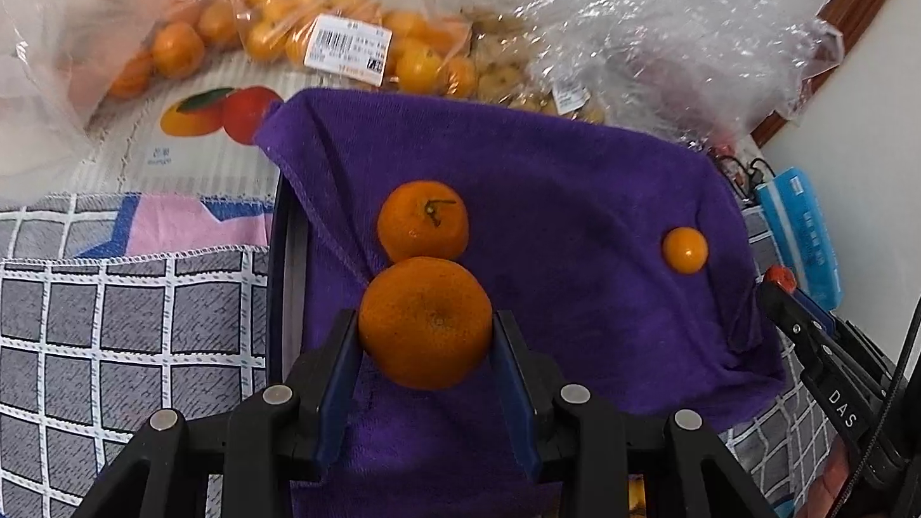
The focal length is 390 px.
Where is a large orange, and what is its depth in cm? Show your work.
Position in the image: (425, 312)
Opposite edges: (358, 323), (491, 323)
Size in the image = 491 - 358 = 133 px
True size ≈ 3.7 cm
Distance from the camera = focal length × true size / size in the image = 390 × 3.7 / 133 = 10.8 cm
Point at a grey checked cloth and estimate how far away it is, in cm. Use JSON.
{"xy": [140, 343], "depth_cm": 14.0}
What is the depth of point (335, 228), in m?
0.172
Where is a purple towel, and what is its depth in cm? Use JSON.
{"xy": [570, 205], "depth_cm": 23.4}
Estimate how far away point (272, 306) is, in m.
0.141
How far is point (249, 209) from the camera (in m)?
0.188
